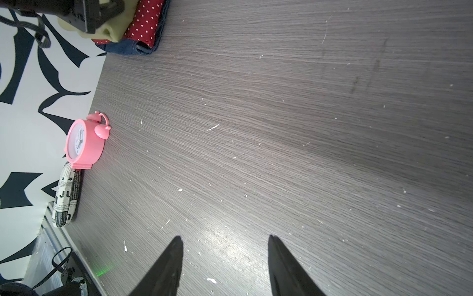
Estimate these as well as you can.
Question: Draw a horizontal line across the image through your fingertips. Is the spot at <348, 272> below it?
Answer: yes

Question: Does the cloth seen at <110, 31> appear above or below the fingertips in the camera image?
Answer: above

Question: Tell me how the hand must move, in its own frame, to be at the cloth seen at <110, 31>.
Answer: left: 20.4 cm, up: 13.1 cm, forward: 29.6 cm

